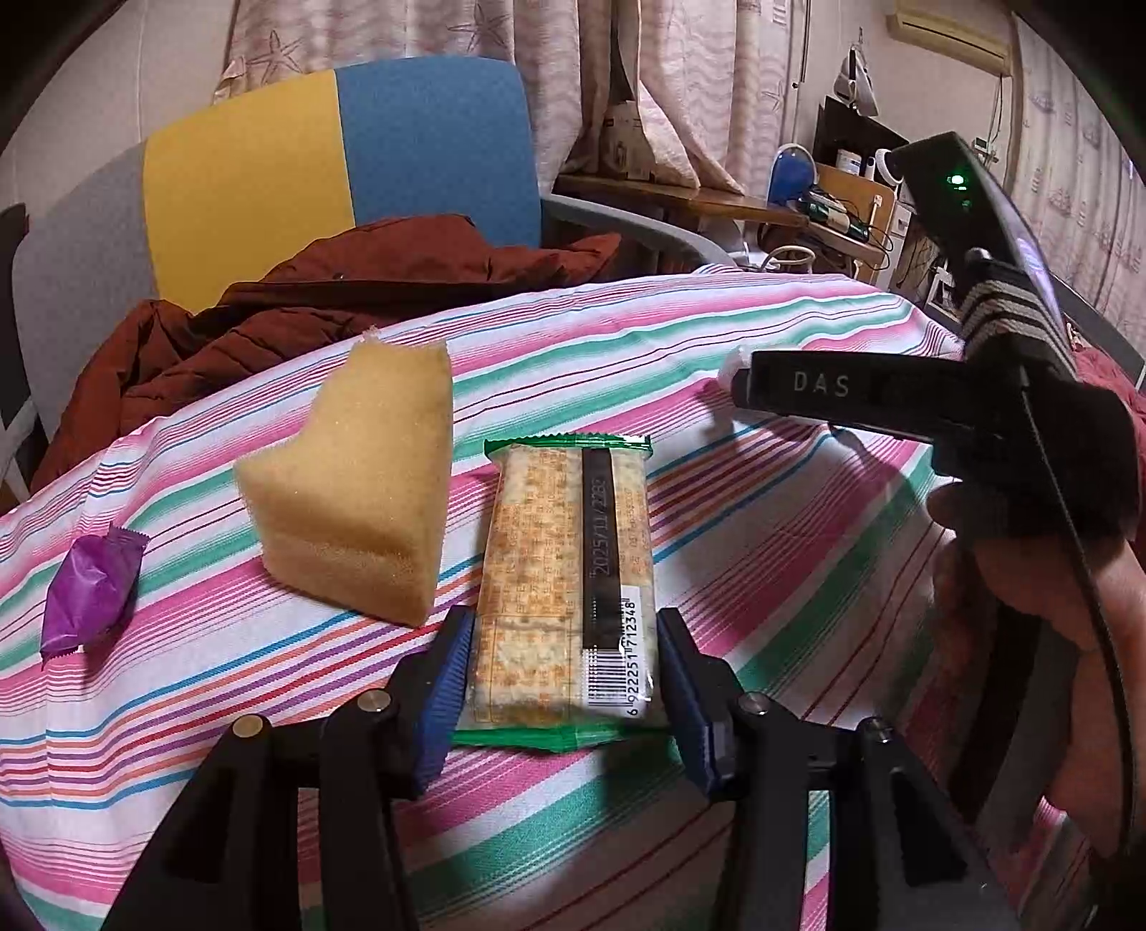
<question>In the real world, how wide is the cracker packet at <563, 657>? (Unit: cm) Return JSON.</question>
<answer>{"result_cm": 4.5}</answer>
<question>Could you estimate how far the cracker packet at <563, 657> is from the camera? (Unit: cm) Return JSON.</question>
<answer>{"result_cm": 10.0}</answer>
